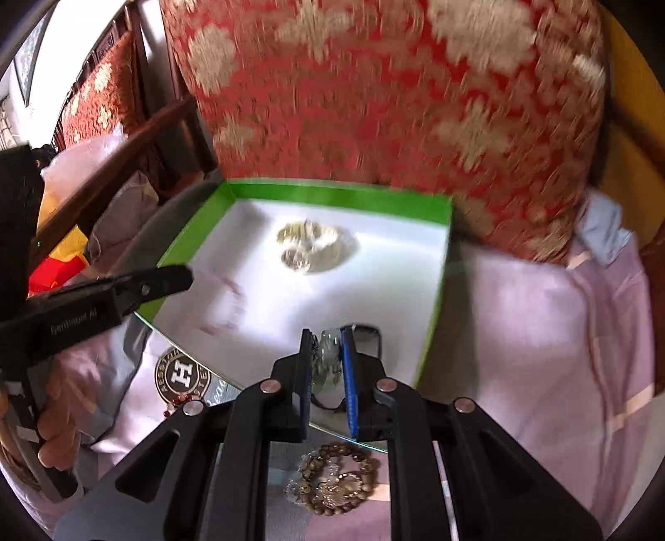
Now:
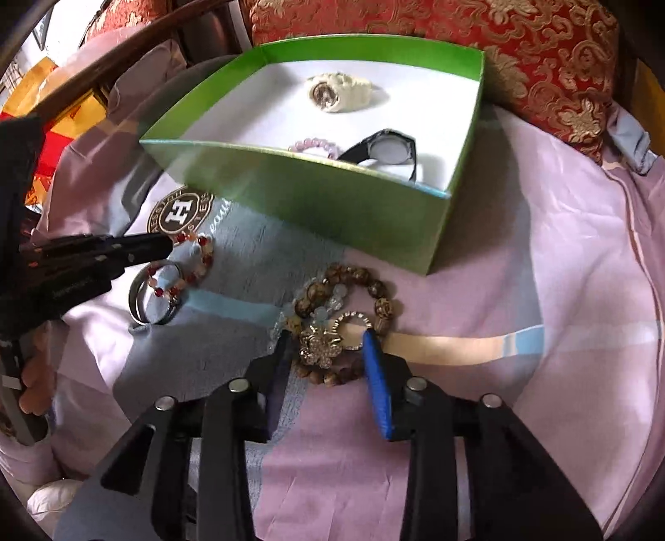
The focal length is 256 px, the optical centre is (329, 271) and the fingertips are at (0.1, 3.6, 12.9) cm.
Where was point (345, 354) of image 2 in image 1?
[343, 499]
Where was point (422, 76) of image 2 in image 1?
[388, 225]
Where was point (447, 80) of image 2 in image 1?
[413, 229]
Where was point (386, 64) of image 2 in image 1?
[353, 211]
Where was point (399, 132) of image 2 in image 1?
[365, 324]
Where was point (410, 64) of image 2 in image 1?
[376, 211]
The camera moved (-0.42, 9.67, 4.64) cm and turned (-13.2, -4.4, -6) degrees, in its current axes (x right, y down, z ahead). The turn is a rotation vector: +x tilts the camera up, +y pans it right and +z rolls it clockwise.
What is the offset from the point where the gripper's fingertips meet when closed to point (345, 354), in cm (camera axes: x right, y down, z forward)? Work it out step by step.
Match in image 1: (343, 499)
Lens distortion: too large to triangulate
Depth by eye ≈ 13.1 cm
Right of the camera ≈ 0.8 cm
Down from the camera ≈ 4.5 cm
Offset = (right, down, depth) - fingertips = (0.8, 4.5, 13.1) - (0.1, 3.6, 12.9) = (0.7, 0.9, 0.2) cm
Between the fingers? yes
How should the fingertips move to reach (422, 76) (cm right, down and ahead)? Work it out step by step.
Match in image 1: (388, 225)
Lens distortion: too large to triangulate
Depth by eye ≈ 18.9 cm
Right of the camera ≈ 9.3 cm
Down from the camera ≈ -19.5 cm
Offset = (right, down, depth) - fingertips = (9.3, -19.5, 18.9) - (0.1, 3.6, 12.9) = (9.2, -23.1, 6.0) cm
Between the fingers? no
